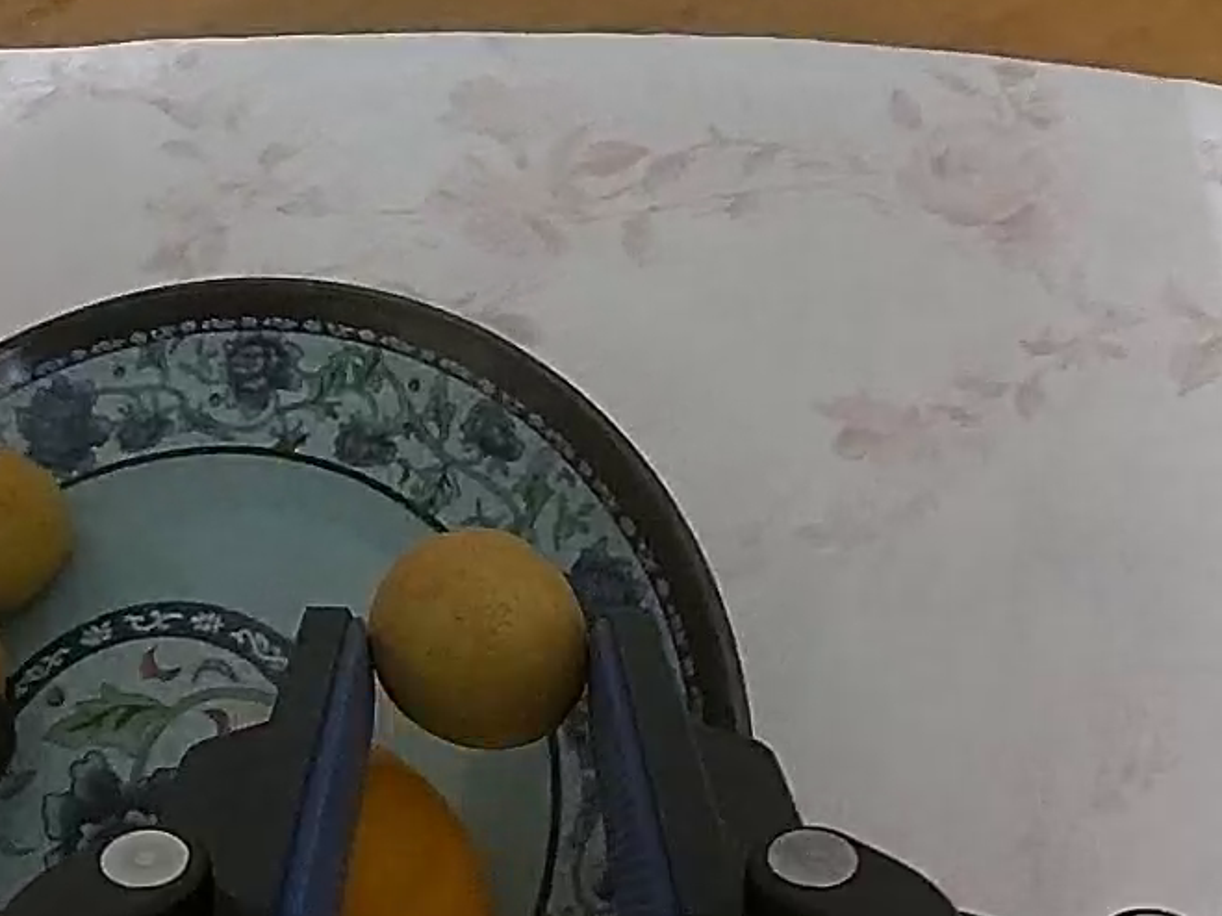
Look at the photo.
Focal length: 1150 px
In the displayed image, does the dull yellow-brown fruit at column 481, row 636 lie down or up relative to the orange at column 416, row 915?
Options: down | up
up
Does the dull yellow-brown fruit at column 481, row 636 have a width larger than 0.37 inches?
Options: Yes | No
Yes
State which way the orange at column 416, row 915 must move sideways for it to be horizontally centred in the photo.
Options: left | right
right
